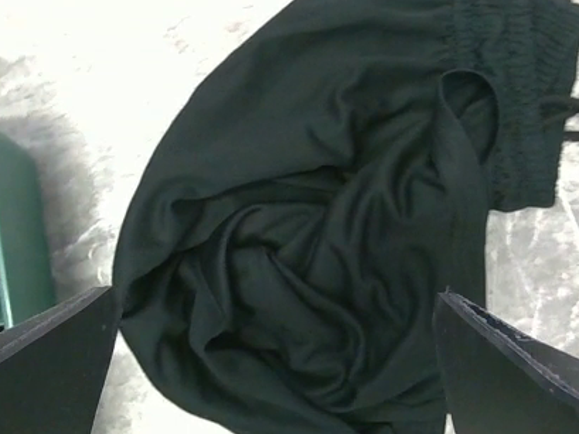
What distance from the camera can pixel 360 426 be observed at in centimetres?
31.8

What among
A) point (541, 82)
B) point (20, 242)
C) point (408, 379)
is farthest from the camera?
point (541, 82)

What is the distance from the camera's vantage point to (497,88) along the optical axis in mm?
310

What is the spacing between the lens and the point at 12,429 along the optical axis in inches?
3.72

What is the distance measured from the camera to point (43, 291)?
0.31 metres

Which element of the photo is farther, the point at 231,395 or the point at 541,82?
the point at 541,82

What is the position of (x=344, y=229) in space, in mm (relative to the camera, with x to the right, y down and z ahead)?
(29, 7, 295)

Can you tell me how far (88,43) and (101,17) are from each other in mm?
18

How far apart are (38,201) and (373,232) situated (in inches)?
7.91

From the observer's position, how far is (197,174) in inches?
11.18

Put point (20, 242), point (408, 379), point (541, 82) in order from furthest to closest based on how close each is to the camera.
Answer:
1. point (541, 82)
2. point (408, 379)
3. point (20, 242)

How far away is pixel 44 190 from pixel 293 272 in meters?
0.17

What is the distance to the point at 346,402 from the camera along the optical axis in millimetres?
303

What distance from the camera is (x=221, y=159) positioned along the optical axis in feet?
0.94

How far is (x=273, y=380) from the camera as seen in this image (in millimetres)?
295

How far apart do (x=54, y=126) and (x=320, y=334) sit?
8.18 inches

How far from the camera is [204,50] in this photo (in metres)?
0.36

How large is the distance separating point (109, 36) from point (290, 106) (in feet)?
0.44

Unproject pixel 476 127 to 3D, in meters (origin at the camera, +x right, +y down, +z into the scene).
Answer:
(0.103, -0.049, 0.305)

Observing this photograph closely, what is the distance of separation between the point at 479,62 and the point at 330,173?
0.344ft

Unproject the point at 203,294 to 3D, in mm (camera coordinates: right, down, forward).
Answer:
(-45, 41, 287)

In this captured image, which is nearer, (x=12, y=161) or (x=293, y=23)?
(x=12, y=161)
